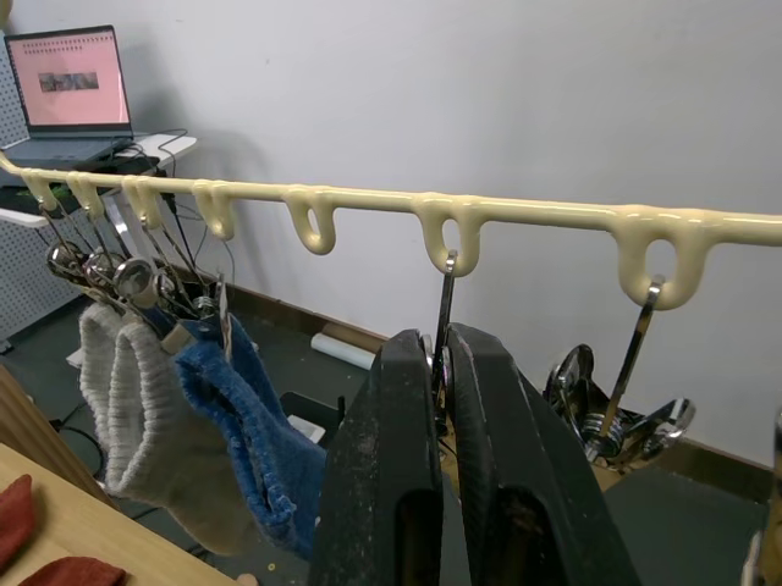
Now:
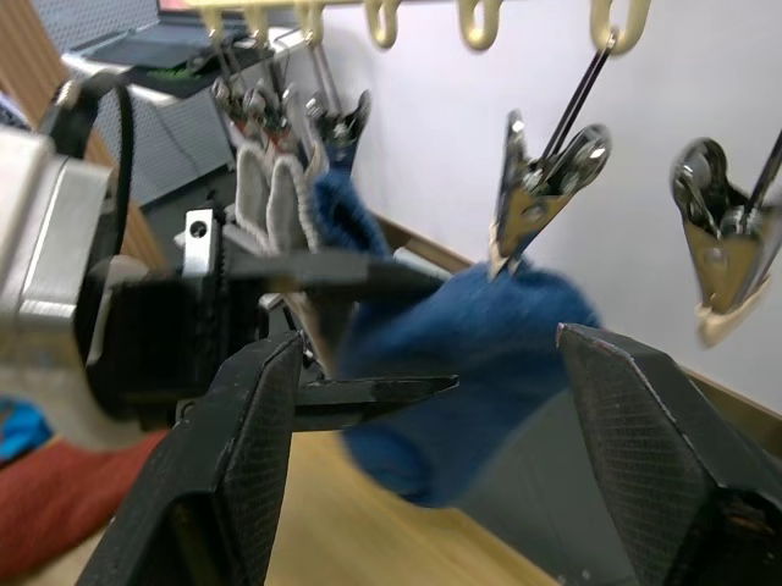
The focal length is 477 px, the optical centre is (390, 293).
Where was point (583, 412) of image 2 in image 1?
on the gripper
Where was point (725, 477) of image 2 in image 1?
on the gripper
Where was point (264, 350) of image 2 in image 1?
on the gripper
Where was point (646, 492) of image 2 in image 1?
on the gripper
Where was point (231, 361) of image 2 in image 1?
on the gripper
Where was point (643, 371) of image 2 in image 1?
on the gripper
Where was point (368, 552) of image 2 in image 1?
out of view
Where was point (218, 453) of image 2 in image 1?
on the gripper
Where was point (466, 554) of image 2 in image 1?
out of view
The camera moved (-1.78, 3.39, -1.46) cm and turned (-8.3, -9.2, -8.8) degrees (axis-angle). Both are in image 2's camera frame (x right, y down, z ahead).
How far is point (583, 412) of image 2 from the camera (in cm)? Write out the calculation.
In image 1: it moves with the camera, so can't triangulate
Estimated depth ≈ 9.6 cm
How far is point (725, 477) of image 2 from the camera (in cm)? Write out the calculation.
In image 1: it moves with the camera, so can't triangulate
Estimated depth ≈ 5.8 cm
